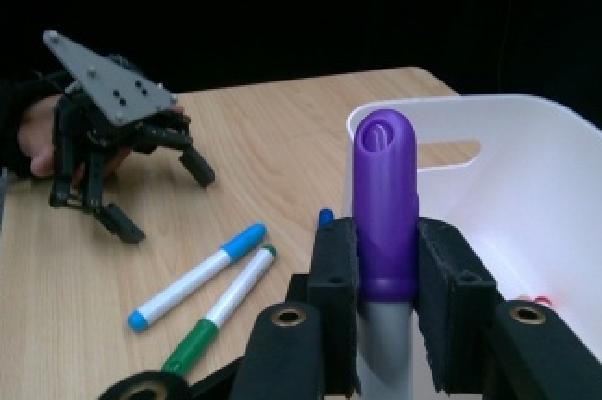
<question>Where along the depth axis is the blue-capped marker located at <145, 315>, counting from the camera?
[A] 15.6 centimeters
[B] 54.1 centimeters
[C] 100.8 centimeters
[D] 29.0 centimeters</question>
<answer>D</answer>
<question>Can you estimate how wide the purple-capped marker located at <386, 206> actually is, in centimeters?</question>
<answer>1.6 centimeters</answer>
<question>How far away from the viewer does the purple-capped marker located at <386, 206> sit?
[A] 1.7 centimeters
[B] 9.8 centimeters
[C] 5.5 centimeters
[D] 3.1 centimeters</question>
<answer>B</answer>
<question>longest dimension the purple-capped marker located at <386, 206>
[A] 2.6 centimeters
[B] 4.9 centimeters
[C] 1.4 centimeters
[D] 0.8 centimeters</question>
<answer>B</answer>
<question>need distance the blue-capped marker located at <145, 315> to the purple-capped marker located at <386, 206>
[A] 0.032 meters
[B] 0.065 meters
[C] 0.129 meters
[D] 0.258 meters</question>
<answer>D</answer>
